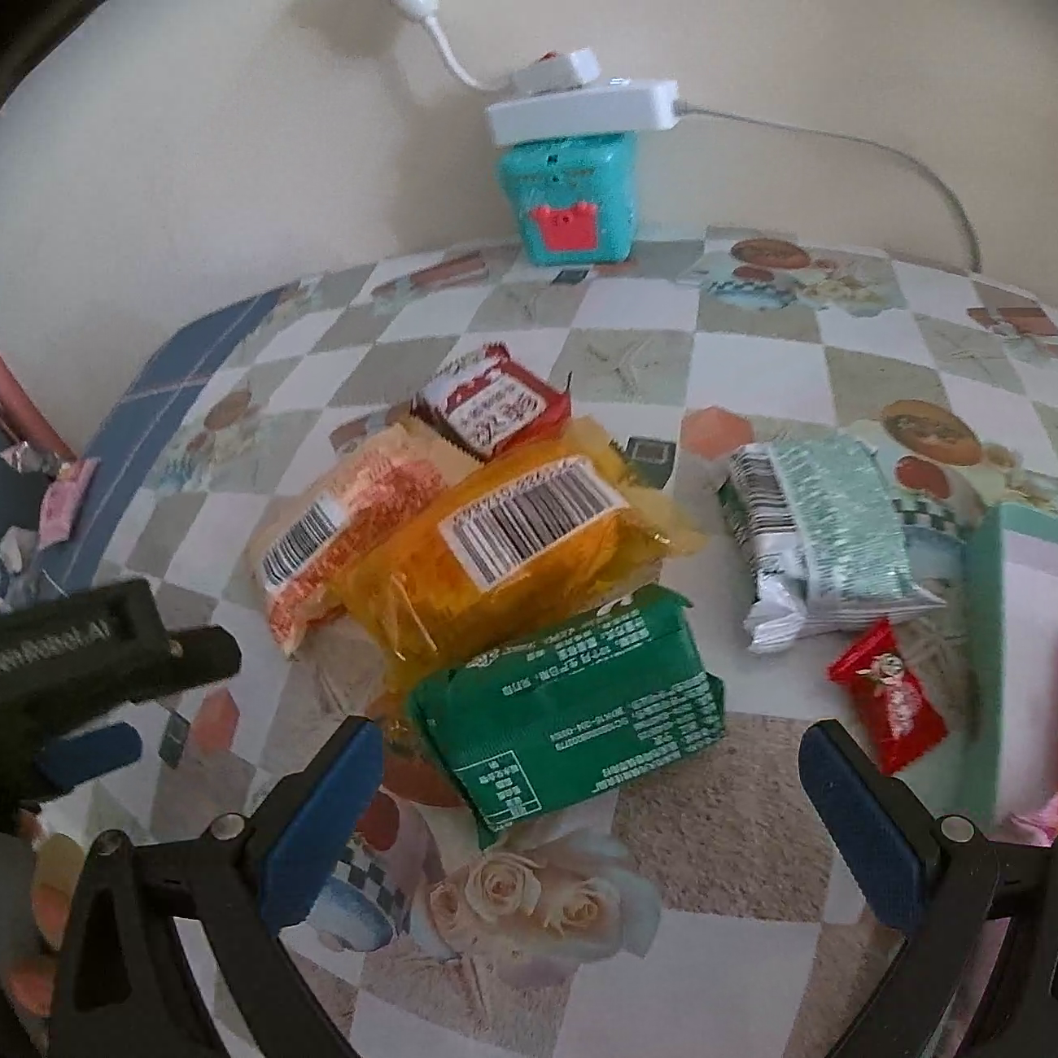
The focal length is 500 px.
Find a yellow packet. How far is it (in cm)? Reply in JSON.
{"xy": [548, 526], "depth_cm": 13.7}
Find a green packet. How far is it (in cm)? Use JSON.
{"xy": [562, 714], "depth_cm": 11.7}
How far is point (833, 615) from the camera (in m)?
0.14
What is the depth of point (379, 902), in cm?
12.4
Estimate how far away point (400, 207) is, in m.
0.32
